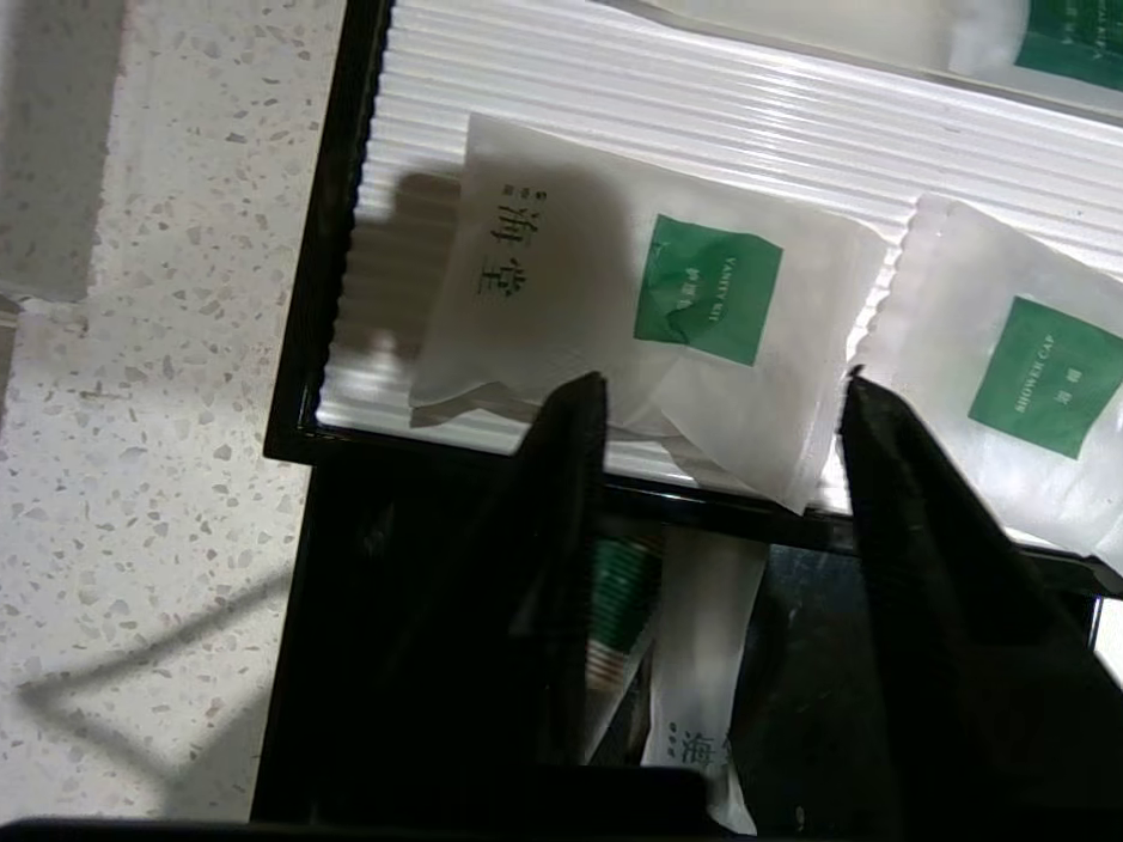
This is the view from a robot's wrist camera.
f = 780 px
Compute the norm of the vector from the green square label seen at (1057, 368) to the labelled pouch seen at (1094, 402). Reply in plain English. The green square label seen at (1057, 368) and the labelled pouch seen at (1094, 402) are 0.012 m apart.
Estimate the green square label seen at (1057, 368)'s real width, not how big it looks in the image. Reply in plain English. The physical width of the green square label seen at (1057, 368) comes out to 0.029 m.
